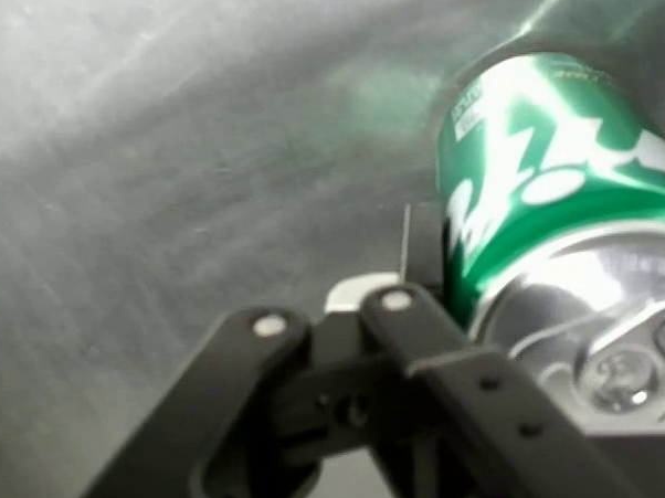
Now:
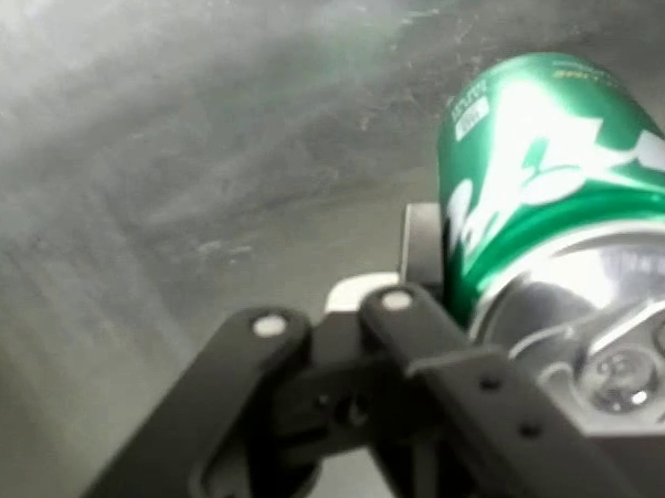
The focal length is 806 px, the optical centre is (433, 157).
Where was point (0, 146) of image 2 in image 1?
[48, 242]
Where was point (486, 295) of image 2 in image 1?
moved
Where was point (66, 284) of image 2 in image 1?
[119, 391]
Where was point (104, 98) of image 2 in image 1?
[164, 187]
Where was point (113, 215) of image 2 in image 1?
[171, 315]
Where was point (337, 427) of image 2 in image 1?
on the gripper
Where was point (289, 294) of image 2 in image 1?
hidden
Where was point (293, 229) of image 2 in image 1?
hidden
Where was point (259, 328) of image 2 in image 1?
on the gripper
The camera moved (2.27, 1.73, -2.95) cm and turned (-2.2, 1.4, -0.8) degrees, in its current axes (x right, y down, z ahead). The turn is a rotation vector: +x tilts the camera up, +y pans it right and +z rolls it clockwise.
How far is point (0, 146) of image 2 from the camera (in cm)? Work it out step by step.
In image 1: (48, 242)
Lens distortion: small
With the camera's turn undone = (48, 242) rotated by (2.2, -1.4, 0.8) degrees = (24, 206)
Parallax in y = 206 - 146 = 60 px
Pixels from centre = 206 - 157 = 49 px
Depth = (focal length × move down - pixels from centre × move ahead) / parallax = (806 × 1.73 - 49 × (-2.95)) / 60 = (1394.38 - (-144.55)) / 60 = 1538.93 / 60 = 25.6 cm
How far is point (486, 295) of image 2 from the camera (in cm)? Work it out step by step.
In image 1: it moved, so can't triangulate
Depth ≈ 13.3 cm
